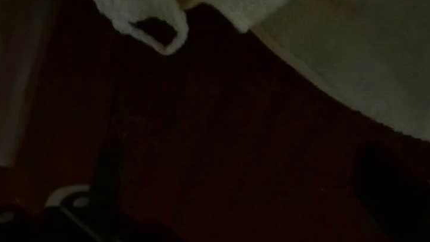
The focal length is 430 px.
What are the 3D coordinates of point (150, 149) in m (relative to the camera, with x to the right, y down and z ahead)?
(-0.044, 0.020, 0.296)

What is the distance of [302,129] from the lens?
25.9 centimetres

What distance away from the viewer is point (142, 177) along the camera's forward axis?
1.016 feet

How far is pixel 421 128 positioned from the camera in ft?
0.745

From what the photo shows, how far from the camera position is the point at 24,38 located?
27.0cm

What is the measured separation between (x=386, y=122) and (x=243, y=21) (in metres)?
0.098

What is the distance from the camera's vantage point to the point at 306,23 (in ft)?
0.741

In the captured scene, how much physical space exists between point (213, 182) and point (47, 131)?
12.8 centimetres

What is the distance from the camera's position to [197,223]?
1.029ft

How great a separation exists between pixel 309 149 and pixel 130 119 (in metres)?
0.115

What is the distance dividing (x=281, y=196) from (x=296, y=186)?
0.013m

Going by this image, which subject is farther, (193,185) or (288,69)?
(193,185)

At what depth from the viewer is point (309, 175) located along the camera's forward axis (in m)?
0.272

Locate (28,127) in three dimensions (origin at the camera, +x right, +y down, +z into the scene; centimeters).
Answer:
(-14.0, 0.5, 31.3)

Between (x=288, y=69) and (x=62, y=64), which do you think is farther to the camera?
(x=62, y=64)

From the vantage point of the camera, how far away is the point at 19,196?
0.350m

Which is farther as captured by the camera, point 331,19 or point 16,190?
point 16,190

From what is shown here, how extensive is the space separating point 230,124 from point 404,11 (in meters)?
0.111

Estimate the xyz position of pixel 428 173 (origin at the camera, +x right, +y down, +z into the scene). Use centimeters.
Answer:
(11.5, 2.8, 25.5)

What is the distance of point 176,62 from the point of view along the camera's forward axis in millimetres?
262

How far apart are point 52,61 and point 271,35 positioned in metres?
0.147

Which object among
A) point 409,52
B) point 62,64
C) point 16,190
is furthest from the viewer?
point 16,190

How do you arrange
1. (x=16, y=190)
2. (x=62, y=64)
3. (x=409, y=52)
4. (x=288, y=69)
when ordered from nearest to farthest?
(x=409, y=52) → (x=288, y=69) → (x=62, y=64) → (x=16, y=190)
